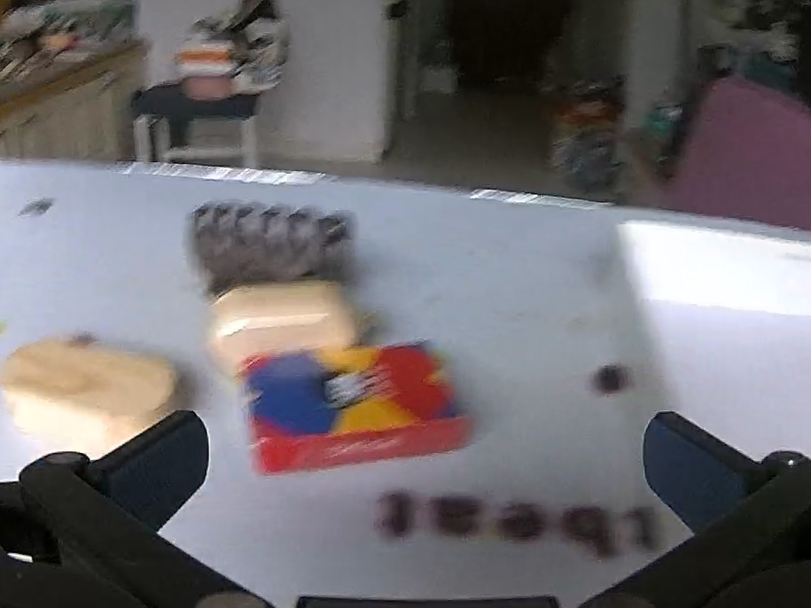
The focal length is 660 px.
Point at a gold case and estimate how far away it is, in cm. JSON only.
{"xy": [286, 317], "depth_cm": 29.0}
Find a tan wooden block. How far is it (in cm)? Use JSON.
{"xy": [87, 388], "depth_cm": 25.4}
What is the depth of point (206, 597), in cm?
6.2
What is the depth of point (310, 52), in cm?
262.2
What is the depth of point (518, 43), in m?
4.228
